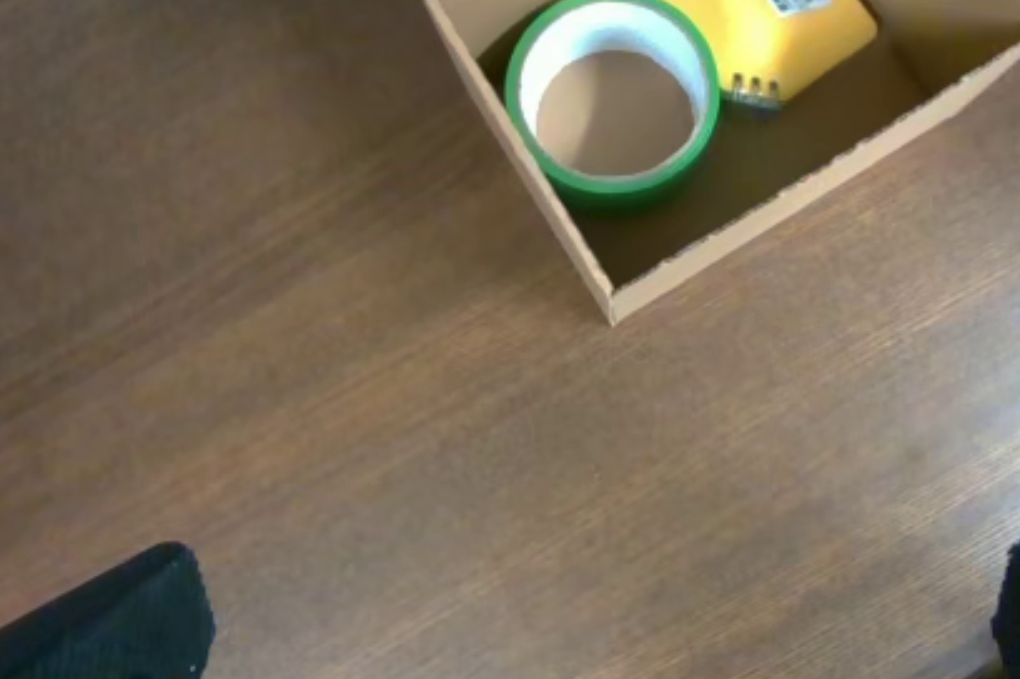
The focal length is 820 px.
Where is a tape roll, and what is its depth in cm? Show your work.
Location: (597, 21)
Edges: (555, 3), (675, 182)
Span in the image = √((675 - 555)² + (182 - 3)²) = 216 px
Actual span ≈ 9.2 cm
Depth = focal length · actual span / span in the image = 820 · 9.2 / 216 = 34.9 cm
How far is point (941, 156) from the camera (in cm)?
38.5
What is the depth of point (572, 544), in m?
0.37
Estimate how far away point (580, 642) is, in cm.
36.2
